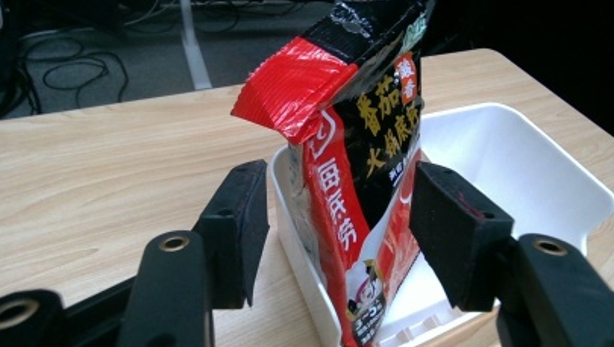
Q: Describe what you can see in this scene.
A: A red and black packet with Chinese writing stands upright between two black gripper fingers, at the edge of a white plastic container. The container sits on a light wooden surface. Dark cables lie on the grey floor in the background.
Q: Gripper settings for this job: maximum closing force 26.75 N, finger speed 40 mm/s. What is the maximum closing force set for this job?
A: The maximum closing force is 26.75 N.
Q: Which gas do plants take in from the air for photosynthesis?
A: Plants take in carbon dioxide for photosynthesis.
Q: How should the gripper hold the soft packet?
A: Gently, without squeezing hard.
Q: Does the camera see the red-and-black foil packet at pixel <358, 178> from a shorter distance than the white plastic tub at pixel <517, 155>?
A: Yes
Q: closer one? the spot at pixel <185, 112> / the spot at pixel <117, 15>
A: The spot at pixel <185, 112>
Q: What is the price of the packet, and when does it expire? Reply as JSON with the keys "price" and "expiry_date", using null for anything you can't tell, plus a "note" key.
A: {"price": null, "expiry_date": null, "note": "The photo doesn't show the price or the expiry date."}
